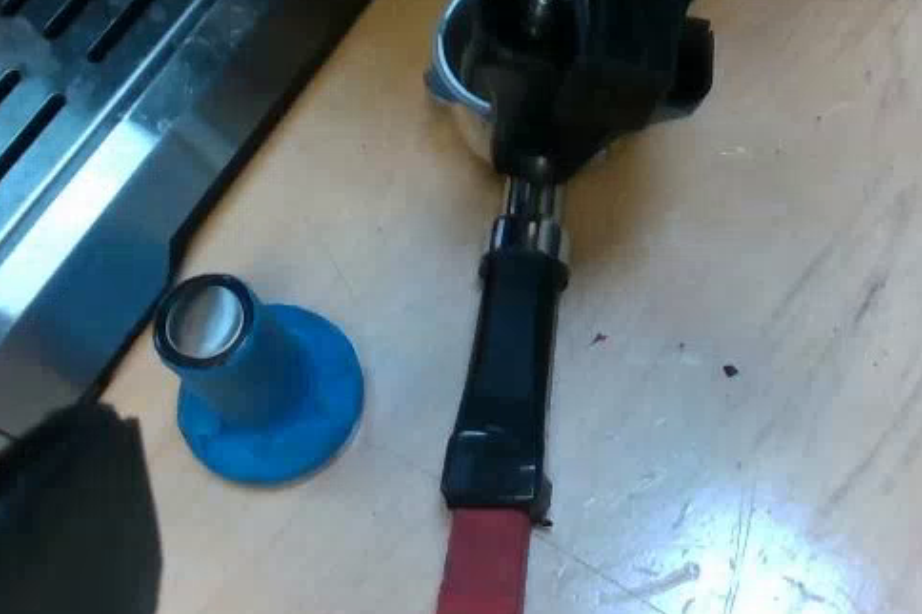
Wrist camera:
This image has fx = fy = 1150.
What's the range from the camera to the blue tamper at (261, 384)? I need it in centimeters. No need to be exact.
29cm

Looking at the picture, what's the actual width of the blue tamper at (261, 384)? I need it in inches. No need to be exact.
2in

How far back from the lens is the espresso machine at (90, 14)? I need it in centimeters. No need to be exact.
32cm

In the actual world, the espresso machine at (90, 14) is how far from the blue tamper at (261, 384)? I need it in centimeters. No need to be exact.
12cm

